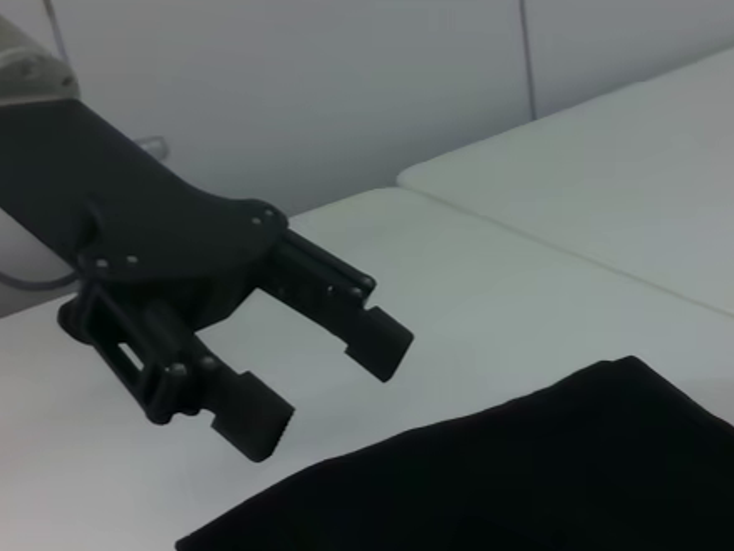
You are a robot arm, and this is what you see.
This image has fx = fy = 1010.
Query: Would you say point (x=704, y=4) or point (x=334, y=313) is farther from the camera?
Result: point (x=704, y=4)
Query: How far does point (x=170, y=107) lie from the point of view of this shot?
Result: 78 cm
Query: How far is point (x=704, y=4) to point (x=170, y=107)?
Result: 53 cm
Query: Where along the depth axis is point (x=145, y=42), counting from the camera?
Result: 76 cm
